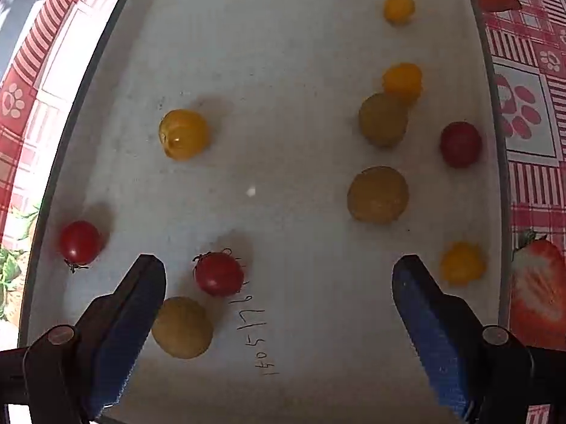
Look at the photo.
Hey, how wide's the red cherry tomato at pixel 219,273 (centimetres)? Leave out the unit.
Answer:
2.1
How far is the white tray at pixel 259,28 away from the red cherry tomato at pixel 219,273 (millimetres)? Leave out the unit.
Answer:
144
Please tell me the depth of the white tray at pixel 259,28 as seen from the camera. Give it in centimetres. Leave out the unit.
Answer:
21.5
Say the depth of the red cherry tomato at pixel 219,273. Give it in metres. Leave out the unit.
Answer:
0.150
